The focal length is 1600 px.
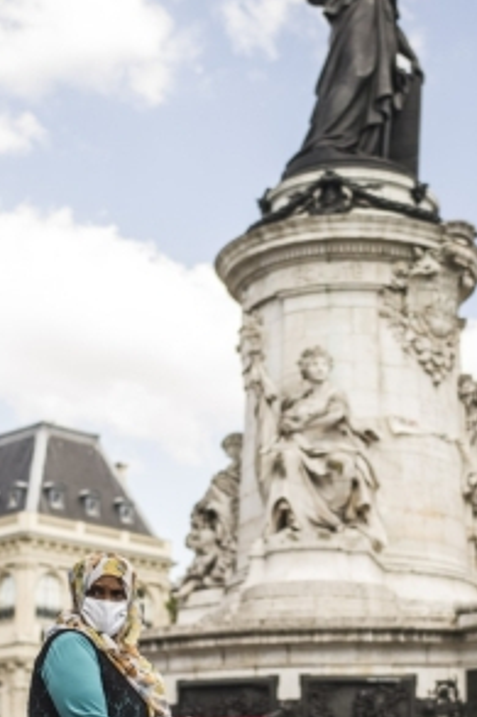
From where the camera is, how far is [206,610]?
2821cm

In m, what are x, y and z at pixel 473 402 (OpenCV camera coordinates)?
(4.26, 0.79, 28.90)

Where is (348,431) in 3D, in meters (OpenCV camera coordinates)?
(1.80, 1.20, 26.19)

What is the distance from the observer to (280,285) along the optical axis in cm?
2845

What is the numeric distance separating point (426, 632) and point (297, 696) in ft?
7.31

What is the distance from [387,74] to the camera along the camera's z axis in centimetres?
3115

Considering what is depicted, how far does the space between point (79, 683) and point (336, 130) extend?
83.7 feet

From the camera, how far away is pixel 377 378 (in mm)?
27369

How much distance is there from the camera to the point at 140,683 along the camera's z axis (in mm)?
6161

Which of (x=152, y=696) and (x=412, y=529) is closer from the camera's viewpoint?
(x=152, y=696)

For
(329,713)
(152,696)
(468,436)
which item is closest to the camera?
(152,696)

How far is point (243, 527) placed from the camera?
28.2 m

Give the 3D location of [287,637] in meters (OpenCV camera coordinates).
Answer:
(0.74, 4.25, 24.23)

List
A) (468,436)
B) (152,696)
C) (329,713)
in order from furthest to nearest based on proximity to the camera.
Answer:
(468,436) > (329,713) > (152,696)

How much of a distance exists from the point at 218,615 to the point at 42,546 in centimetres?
5363

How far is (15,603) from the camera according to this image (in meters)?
77.2

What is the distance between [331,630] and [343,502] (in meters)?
2.55

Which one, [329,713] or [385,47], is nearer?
[329,713]

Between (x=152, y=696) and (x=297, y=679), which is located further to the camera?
(x=297, y=679)

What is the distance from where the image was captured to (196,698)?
2482cm

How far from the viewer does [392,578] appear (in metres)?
25.8

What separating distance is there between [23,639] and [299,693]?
53582 mm

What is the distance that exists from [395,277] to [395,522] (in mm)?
4378
